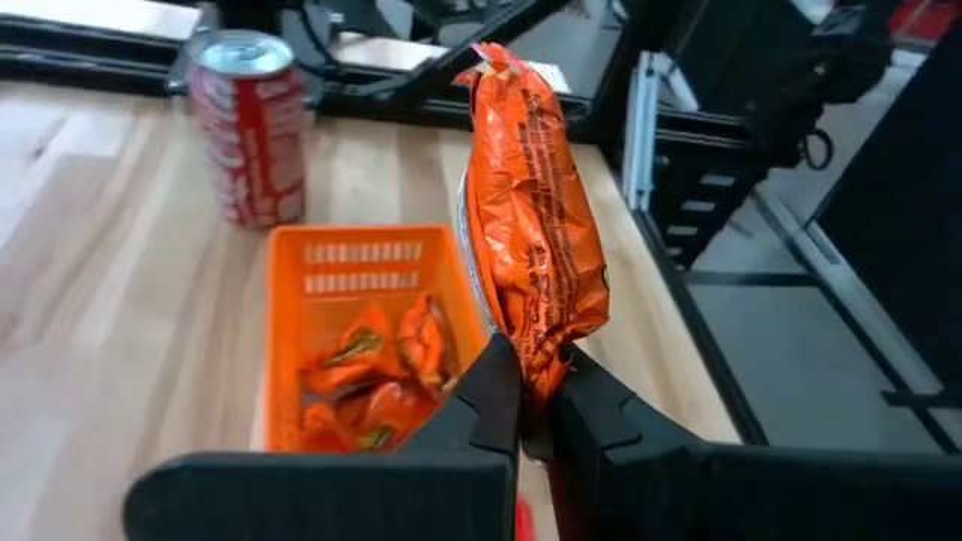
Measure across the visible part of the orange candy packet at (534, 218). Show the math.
Actual size ≈ 2.6 cm
Edges: (463, 240), (588, 202)
Size in the image = √((588 − 463)² + (240 − 202)²) = 131 px
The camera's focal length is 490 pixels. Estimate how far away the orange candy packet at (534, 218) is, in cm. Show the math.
Distance = focal length × actual size ÷ size in the image = 490 × 2.6 ÷ 131 = 9.7 cm
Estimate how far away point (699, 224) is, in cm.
65.8
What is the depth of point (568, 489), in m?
0.075
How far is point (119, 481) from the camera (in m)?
0.238
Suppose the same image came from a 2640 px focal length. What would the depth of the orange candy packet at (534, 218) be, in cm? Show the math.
Distance = focal length × actual size ÷ size in the image = 2640 × 2.6 ÷ 131 = 52.4 cm
